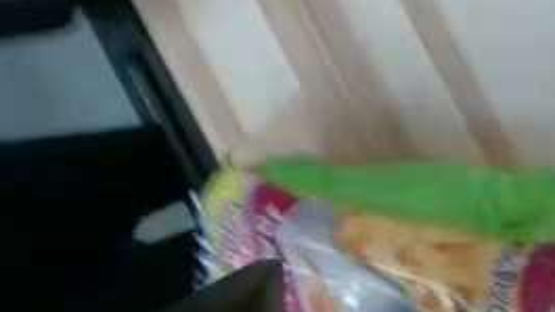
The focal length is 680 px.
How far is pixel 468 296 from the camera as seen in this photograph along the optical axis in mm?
115

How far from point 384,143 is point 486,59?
0.040m

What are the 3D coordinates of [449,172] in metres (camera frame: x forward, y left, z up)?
(0.132, -0.034, -0.003)

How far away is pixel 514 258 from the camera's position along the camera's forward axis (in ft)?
0.360

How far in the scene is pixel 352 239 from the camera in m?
0.134

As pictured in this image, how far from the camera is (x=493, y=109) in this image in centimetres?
14.4

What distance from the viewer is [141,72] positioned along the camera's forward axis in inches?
9.84

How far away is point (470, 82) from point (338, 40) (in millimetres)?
41

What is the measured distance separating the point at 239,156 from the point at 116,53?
6.3cm

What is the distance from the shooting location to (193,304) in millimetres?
90

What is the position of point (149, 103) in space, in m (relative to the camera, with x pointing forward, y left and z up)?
(0.252, 0.042, 0.018)

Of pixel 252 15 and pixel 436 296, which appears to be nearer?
pixel 436 296

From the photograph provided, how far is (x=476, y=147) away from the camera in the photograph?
5.91 inches

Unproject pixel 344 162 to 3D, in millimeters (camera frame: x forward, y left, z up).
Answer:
(187, -19, -2)

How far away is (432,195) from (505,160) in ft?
0.092

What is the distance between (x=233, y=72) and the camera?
0.212m

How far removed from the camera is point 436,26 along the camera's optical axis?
0.149 metres

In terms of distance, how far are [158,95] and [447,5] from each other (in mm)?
128

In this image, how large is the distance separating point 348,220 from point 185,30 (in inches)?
4.30
